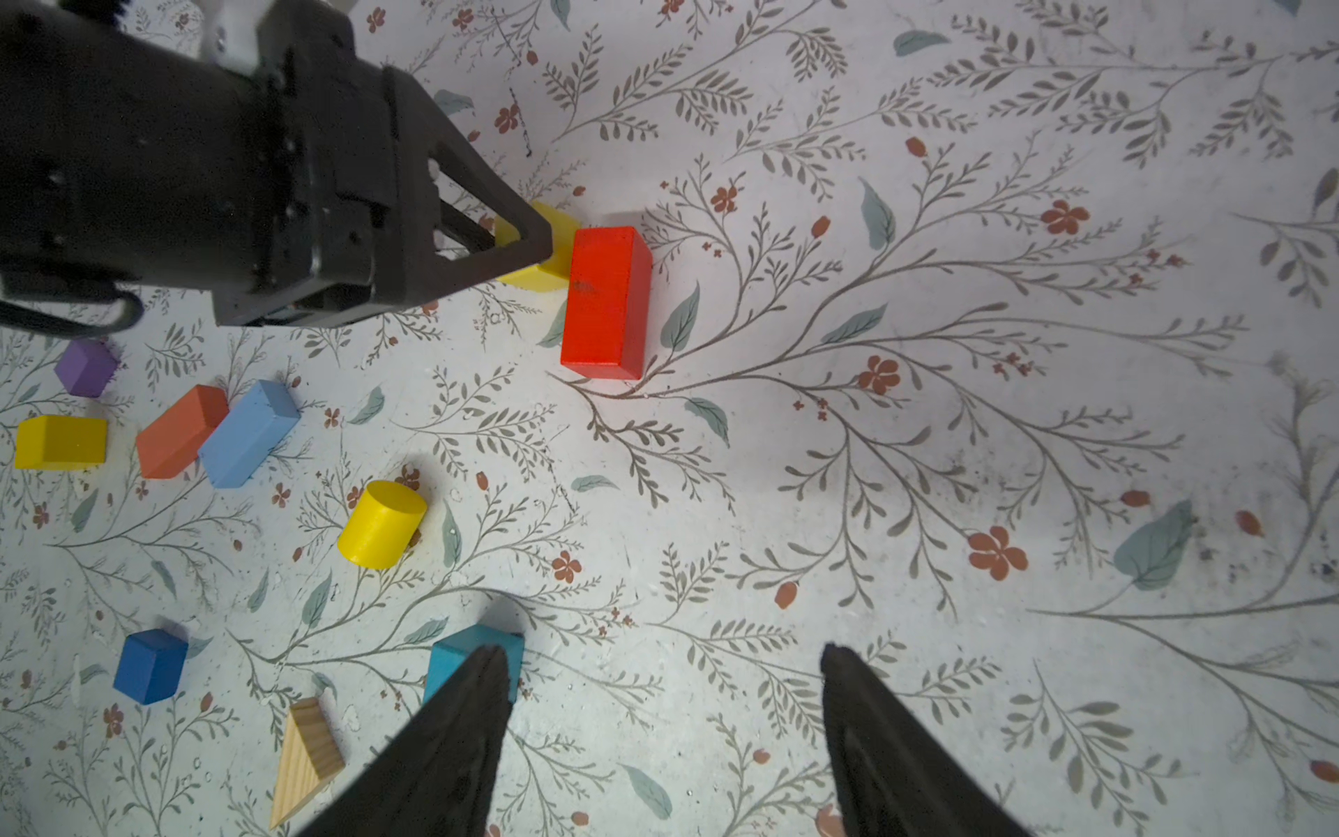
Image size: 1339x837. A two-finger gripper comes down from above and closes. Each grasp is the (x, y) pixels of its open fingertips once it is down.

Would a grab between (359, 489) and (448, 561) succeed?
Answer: Yes

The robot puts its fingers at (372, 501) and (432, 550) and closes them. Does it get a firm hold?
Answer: Yes

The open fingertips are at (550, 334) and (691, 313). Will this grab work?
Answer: Yes

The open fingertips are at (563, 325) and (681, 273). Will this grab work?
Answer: Yes

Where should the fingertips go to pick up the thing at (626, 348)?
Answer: [[552, 325], [690, 308]]

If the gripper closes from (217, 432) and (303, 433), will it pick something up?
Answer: No

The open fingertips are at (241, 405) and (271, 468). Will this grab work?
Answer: Yes

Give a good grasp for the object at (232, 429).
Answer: [[245, 378], [264, 499]]

